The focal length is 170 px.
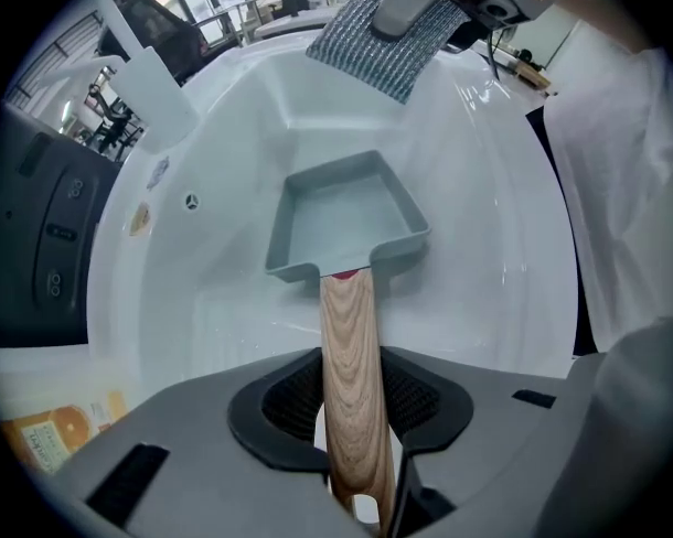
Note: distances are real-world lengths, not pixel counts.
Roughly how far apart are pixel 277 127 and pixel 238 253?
0.812 ft

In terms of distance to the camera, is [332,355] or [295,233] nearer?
[332,355]

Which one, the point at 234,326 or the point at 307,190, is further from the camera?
the point at 307,190

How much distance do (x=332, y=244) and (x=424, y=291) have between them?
113mm

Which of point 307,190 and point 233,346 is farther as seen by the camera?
point 307,190

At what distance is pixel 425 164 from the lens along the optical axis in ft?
0.647

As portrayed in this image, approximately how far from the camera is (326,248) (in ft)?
0.640

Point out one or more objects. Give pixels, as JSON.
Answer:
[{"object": "square pale-green pan", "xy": [341, 212]}, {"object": "scrubber", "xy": [385, 41]}]

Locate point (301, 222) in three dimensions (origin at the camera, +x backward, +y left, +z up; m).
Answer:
(-0.229, 0.049, 0.066)

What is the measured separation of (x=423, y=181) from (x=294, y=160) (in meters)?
0.231

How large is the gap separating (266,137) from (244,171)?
3.45 inches

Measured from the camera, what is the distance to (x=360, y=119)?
0.816 ft

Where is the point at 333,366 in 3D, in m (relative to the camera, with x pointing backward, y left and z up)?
(-0.090, 0.002, -0.057)

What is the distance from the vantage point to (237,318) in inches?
5.98

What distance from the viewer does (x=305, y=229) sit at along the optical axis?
0.721 ft

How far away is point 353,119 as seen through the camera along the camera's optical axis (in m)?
0.251

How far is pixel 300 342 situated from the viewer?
0.427ft

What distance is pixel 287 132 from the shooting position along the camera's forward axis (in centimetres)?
27.1
